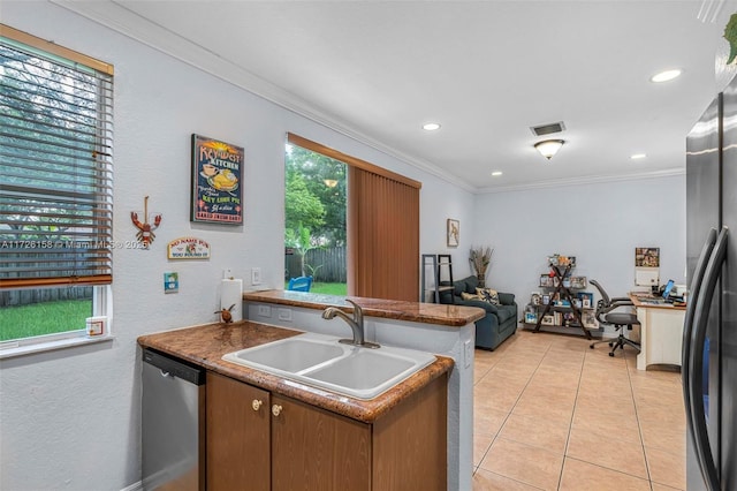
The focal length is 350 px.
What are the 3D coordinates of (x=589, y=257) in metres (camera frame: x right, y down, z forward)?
(3.58, 0.20, 5.70)

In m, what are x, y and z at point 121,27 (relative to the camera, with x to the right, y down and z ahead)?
(-1.25, -1.10, 1.78)

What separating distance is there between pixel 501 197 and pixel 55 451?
643 cm

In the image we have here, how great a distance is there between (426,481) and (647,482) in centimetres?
160

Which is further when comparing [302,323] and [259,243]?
[259,243]

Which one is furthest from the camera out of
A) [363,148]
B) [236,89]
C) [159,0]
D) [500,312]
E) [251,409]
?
[500,312]

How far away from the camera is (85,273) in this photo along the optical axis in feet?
5.46

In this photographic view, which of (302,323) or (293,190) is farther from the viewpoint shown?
(293,190)

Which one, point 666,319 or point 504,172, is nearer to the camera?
point 666,319

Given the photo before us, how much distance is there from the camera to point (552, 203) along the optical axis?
5977mm

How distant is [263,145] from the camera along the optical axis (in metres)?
2.51

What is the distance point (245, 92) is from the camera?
7.89ft

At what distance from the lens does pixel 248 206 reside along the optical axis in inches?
95.1

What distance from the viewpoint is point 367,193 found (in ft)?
12.0

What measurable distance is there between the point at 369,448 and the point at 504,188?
602 cm

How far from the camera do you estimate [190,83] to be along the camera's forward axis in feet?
6.86

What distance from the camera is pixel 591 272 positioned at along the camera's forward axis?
18.7 feet

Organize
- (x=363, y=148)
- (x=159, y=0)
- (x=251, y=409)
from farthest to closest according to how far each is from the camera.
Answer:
1. (x=363, y=148)
2. (x=159, y=0)
3. (x=251, y=409)

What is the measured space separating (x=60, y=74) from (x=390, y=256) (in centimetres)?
305

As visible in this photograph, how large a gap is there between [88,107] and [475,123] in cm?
287

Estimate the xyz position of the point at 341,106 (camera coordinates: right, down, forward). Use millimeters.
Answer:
(-222, -1141, 2889)

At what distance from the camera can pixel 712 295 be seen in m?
0.81

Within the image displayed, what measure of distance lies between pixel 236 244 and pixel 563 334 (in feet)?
17.8
